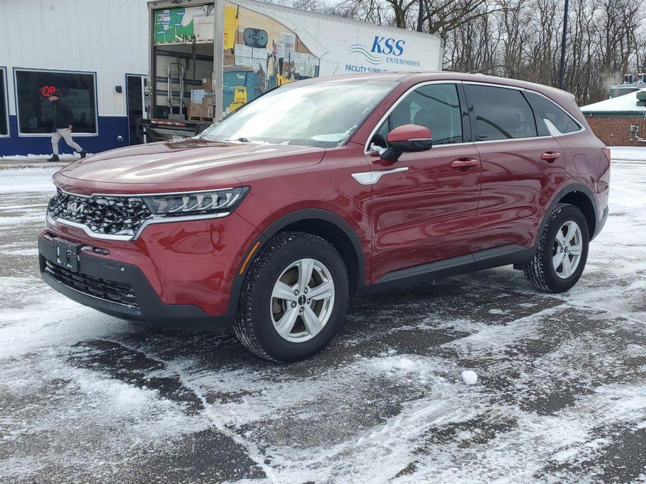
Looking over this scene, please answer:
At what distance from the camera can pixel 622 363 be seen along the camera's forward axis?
4105 mm

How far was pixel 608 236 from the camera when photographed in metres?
8.48

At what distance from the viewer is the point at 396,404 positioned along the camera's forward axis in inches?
136

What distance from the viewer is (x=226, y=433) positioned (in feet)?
10.3

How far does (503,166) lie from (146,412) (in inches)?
123

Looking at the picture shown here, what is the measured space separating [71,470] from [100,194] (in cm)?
144

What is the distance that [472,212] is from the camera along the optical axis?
15.8 ft

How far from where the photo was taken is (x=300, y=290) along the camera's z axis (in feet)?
12.7

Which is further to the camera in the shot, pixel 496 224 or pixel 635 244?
pixel 635 244

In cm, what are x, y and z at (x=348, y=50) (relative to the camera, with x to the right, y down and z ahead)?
(57, -432, 1510)

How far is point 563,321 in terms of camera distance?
16.2 feet

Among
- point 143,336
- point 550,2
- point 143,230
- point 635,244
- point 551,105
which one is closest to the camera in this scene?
point 143,230

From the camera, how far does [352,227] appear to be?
407cm

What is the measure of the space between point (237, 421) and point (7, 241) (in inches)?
208

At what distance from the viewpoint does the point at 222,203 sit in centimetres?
352

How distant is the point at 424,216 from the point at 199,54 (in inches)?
439

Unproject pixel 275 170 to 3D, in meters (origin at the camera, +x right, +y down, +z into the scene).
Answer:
(-0.27, -0.40, 3.77)

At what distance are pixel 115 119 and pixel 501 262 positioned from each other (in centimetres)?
1633

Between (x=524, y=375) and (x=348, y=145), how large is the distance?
1.73 m

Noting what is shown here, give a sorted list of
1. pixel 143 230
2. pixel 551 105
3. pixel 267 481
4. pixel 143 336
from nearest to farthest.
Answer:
pixel 267 481, pixel 143 230, pixel 143 336, pixel 551 105

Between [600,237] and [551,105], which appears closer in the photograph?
[551,105]

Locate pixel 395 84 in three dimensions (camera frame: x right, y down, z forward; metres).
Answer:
(0.50, -1.09, 4.62)

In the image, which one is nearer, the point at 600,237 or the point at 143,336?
the point at 143,336
